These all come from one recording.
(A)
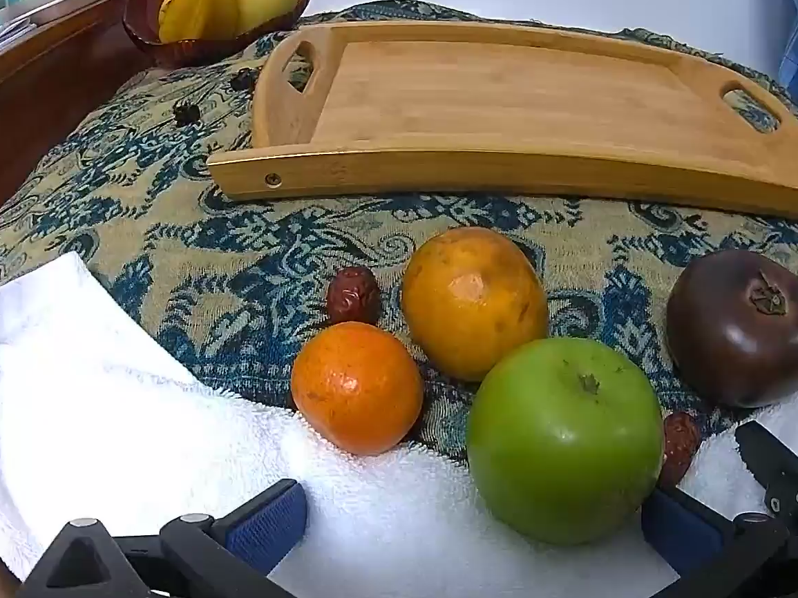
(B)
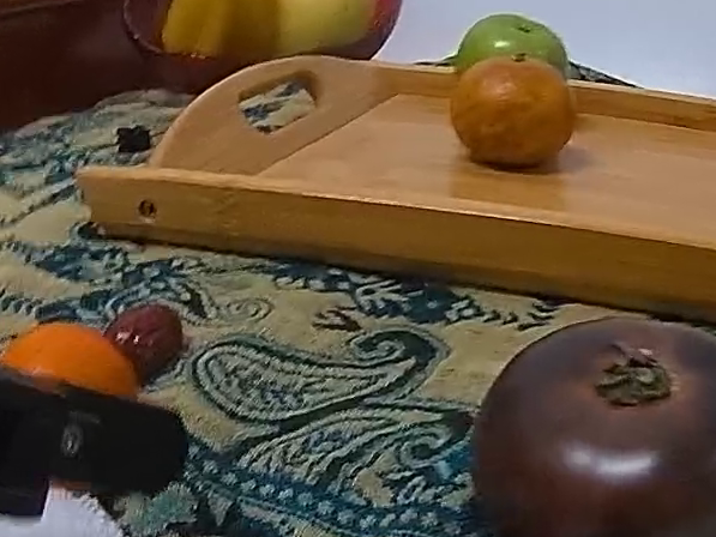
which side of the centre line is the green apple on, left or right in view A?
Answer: right
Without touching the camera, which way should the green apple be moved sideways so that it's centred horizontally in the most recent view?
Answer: left
